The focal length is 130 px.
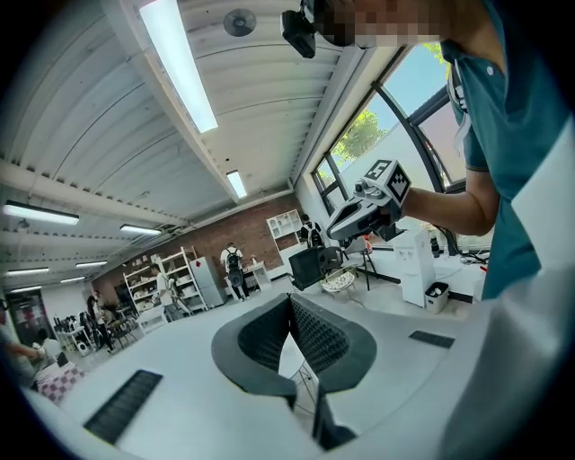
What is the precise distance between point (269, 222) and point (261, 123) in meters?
4.40

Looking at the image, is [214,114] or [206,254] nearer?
[214,114]

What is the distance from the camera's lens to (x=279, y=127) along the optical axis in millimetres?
2915

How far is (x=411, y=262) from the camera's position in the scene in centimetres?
167.5

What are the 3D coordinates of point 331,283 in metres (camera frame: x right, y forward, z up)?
(0.831, 2.524, -1.124)

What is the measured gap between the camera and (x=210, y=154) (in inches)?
110.08

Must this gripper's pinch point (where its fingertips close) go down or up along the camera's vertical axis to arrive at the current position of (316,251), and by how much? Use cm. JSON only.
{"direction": "down", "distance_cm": 50.0}

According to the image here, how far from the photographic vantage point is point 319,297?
10.421 ft

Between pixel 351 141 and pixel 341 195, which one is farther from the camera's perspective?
pixel 341 195

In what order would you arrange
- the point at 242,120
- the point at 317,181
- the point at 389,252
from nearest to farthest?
the point at 242,120
the point at 389,252
the point at 317,181

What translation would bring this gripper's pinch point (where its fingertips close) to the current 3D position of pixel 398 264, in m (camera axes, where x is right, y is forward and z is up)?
(1.877, 1.815, -0.592)

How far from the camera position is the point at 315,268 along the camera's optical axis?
3.17m

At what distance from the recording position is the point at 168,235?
5.26 m

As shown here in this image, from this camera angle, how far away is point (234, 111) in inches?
78.38

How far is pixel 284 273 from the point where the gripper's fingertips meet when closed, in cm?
685.7

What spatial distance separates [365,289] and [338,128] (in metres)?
4.28

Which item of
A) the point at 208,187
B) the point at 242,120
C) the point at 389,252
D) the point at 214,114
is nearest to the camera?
the point at 214,114

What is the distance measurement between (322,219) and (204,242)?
18.670 feet

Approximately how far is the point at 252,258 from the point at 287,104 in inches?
241.11

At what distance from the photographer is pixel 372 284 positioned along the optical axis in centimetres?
298.0

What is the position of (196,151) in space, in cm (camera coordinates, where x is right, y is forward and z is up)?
(-182.0, 212.9, 148.9)

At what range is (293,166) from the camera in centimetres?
542.8

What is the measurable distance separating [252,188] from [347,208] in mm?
6040

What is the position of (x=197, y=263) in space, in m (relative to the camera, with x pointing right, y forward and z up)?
(-3.940, 5.021, -1.555)

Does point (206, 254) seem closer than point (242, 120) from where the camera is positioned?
No

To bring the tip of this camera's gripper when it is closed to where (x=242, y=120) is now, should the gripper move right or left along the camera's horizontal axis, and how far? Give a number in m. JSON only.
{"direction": "left", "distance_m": 0.989}

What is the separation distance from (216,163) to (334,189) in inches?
154.94
